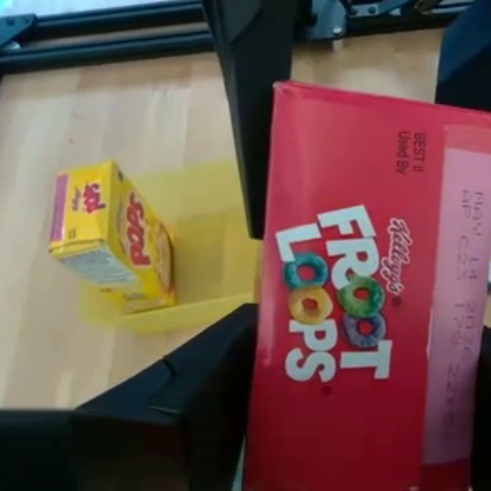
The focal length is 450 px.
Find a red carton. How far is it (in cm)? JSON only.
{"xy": [384, 167], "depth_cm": 7.5}
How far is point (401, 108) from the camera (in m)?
0.076
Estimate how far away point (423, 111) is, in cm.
7.6
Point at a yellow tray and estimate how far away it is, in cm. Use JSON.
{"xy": [193, 193], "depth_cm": 42.1}
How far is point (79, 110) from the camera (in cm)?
51.2
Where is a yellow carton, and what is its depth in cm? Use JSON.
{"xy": [110, 239], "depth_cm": 29.8}
